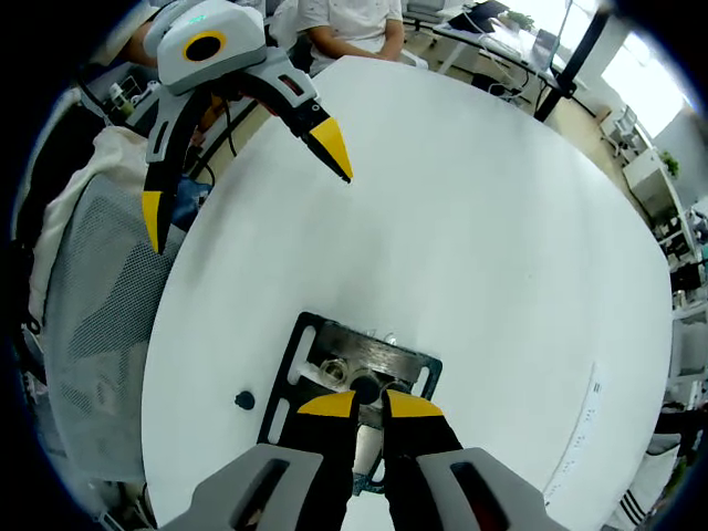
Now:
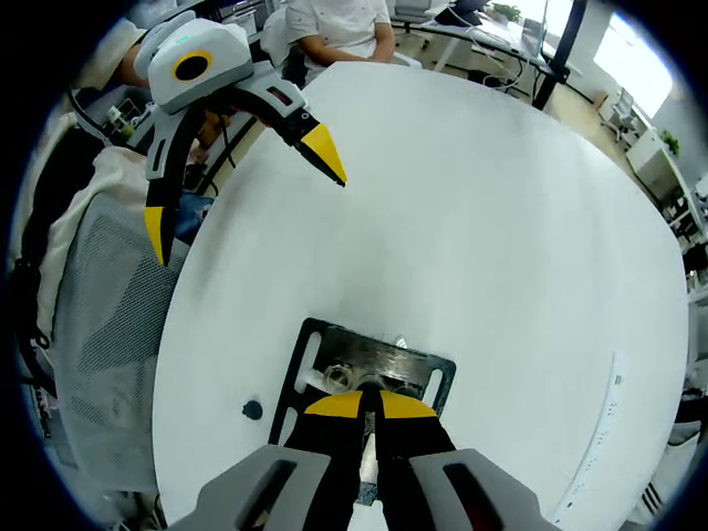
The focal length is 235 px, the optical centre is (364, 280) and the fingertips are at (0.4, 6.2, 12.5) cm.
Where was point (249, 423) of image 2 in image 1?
[241, 412]
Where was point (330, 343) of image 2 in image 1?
[325, 338]
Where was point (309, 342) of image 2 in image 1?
[303, 335]
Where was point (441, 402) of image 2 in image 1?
[427, 397]
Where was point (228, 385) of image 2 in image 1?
[221, 375]
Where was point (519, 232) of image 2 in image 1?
[512, 239]
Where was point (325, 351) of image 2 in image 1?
[320, 345]
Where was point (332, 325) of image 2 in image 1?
[327, 321]
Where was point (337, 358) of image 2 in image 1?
[333, 353]
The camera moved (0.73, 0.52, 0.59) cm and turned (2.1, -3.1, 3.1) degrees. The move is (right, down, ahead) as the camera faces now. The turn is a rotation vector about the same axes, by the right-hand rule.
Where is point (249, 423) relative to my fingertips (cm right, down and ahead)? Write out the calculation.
Same point in image 1: (241, 412)
Lens distortion: large, but it mostly cancels out here
With the camera's turn undone = (241, 412) rotated by (-2.1, 3.1, -3.1) degrees = (262, 426)
Parallax in x = 262 - 249 = 13 px
Pixels from centre = 262 - 364 = -102 px
Depth = (focal length · move right - pixels from centre · move ahead) / parallax = (235 · 0.73 - (-102) · 0.59) / 13 = (171.55 - (-60.18)) / 13 = 231.73 / 13 = 17.8 cm
Right of the camera ≈ -11.3 cm
Down from the camera ≈ 13.9 cm
Offset = (right, down, depth) - fingertips = (-11.3, 13.9, 17.8) - (0.4, 6.2, 12.5) = (-11.7, 7.7, 5.3) cm
If I closed now, would that point be between the fingertips? no
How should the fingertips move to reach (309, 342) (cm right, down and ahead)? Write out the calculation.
Same point in image 1: (303, 335)
Lens distortion: small
With the camera's turn undone = (303, 335) rotated by (-2.1, 3.1, -3.1) degrees = (319, 346)
Parallax in x = 319 - 309 = 10 px
Pixels from centre = 319 - 364 = -45 px
Depth = (focal length · move right - pixels from centre · move ahead) / parallax = (235 · 0.73 - (-45) · 0.59) / 10 = (171.55 - (-26.55)) / 10 = 198.1 / 10 = 19.8 cm
Right of the camera ≈ -4.9 cm
Down from the camera ≈ 5.4 cm
Offset = (right, down, depth) - fingertips = (-4.9, 5.4, 19.8) - (0.4, 6.2, 12.5) = (-5.3, -0.8, 7.3) cm
If I closed now, would that point be between the fingertips? no
